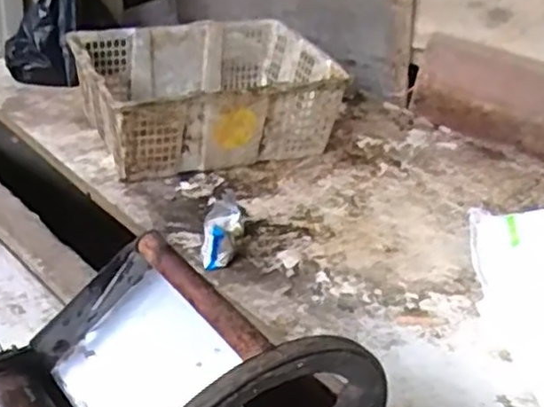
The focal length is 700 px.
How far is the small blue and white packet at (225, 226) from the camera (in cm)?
111.1
